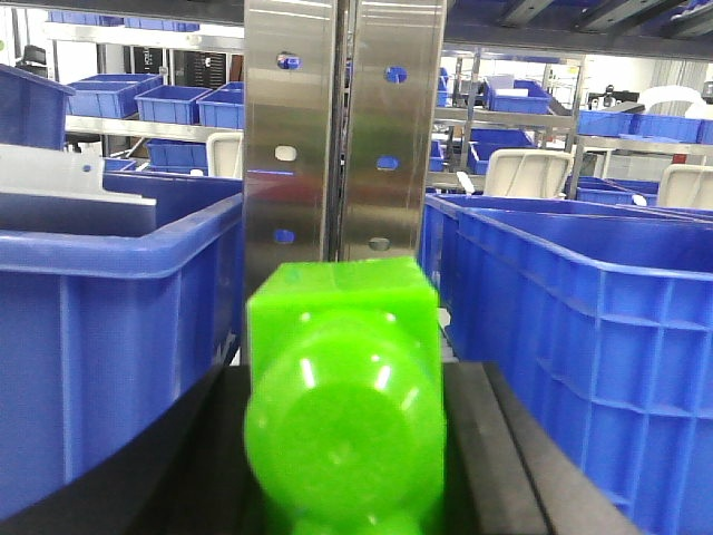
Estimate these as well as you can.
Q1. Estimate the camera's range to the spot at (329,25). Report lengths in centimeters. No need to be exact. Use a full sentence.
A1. The distance from the camera to the spot at (329,25) is 28 centimeters.

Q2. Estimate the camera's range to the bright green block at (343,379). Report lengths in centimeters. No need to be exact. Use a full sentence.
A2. The distance from the camera to the bright green block at (343,379) is 8 centimeters.

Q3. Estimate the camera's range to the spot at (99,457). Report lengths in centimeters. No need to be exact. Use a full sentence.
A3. The distance from the camera to the spot at (99,457) is 27 centimeters.

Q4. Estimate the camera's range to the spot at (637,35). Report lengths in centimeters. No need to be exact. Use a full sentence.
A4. The distance from the camera to the spot at (637,35) is 98 centimeters.

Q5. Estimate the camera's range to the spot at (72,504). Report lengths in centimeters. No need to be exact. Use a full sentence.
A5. The distance from the camera to the spot at (72,504) is 7 centimeters.

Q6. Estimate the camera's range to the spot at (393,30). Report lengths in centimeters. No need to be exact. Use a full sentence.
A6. The distance from the camera to the spot at (393,30) is 29 centimeters.

